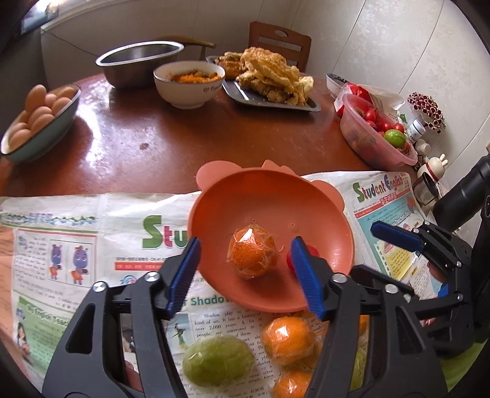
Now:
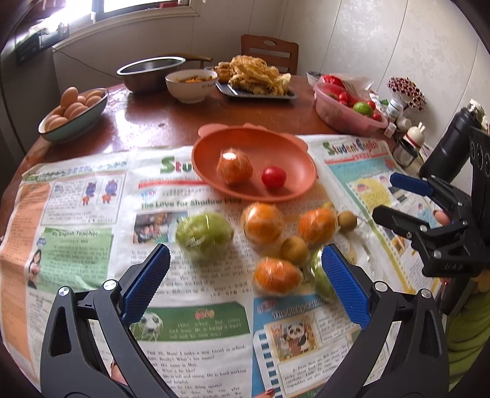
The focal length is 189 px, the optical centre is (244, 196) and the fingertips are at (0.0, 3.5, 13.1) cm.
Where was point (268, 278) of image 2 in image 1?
out of view
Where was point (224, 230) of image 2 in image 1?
[244, 365]
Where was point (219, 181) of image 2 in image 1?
[230, 270]
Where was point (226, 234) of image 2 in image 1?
[247, 368]
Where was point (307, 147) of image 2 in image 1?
[342, 201]
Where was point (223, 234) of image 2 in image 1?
[244, 371]
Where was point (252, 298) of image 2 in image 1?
out of view
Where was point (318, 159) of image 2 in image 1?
[349, 211]
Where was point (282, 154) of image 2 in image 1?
[312, 213]
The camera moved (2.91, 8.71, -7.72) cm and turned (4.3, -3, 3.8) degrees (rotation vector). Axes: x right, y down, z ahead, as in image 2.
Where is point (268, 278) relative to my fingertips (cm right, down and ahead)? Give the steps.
Match in image 1: out of view, so can't triangulate
Estimated depth: about 13.3 cm
Right of the camera: about 1.8 cm
Down from the camera: about 6.2 cm
Offset = (right, down, depth) - fingertips = (1.8, 6.2, 13.3) - (0.0, 3.5, 13.1) = (1.8, 2.7, 0.2) cm
Would closing now pinch that exact spot? no
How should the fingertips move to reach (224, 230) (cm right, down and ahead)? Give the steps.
Match in image 1: (244, 365)
Lens distortion: too large to triangulate
Estimated depth: about 15.2 cm
Right of the camera = (x - centre x) * depth / focal length = (224 - 244) * 15.2 / 189 = -1.6 cm
Down from the camera = (y - centre y) * depth / focal length = (230 - 196) * 15.2 / 189 = 2.7 cm
Offset = (right, down, depth) - fingertips = (-1.6, 2.7, 15.2) - (0.0, 3.5, 13.1) = (-1.6, -0.8, 2.1) cm
Would closing now pinch that exact spot? no
